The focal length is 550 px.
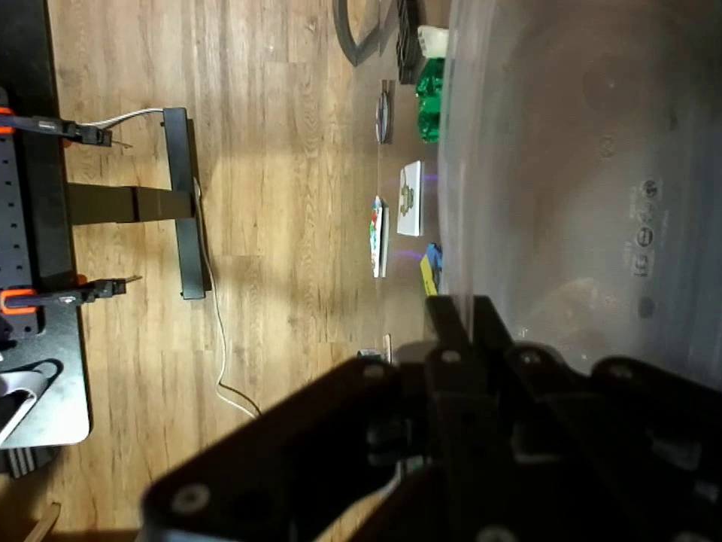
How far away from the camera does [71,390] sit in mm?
692

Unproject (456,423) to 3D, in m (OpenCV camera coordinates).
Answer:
(0.017, 0.026, 0.096)

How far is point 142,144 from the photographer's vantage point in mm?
1760

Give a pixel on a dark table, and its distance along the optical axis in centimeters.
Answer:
(68, 409), 69.4 centimeters

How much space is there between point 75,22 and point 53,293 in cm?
143.2

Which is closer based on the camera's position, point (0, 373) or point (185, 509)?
point (185, 509)

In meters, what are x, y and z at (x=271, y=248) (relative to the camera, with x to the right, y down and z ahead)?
(-0.301, -0.077, 1.844)

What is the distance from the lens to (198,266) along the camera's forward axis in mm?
1787

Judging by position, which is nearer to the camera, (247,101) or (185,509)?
(185,509)

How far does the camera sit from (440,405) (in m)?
0.101

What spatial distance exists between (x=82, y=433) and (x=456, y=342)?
2.302 feet

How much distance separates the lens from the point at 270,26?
178.8 centimetres

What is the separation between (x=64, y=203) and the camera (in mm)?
674

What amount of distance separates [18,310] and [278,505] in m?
0.703

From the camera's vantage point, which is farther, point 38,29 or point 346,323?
point 346,323

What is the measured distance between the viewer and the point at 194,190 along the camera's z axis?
5.813ft

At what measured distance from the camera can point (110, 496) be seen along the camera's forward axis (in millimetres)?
1856

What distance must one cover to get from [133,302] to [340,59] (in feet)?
3.438
